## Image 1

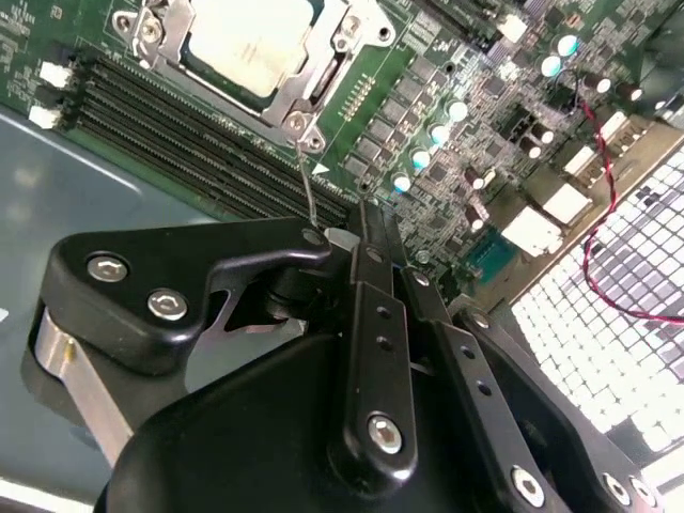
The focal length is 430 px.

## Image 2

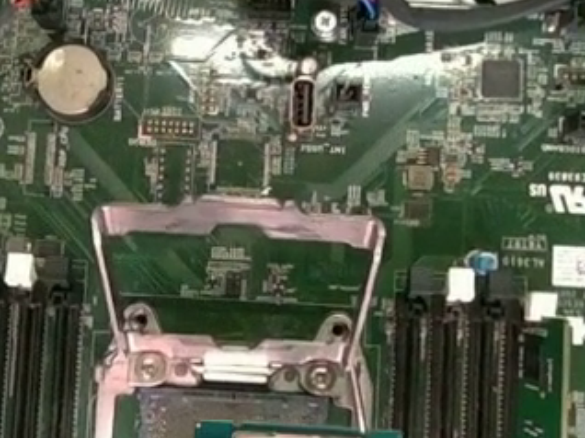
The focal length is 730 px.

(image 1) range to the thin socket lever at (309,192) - 209 millimetres.
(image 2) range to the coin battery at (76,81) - 201 millimetres.
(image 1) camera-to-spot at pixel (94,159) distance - 202 millimetres.
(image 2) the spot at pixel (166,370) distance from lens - 193 millimetres.
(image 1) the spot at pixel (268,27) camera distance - 169 millimetres.
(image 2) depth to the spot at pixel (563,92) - 215 millimetres.
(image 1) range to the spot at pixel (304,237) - 111 millimetres.
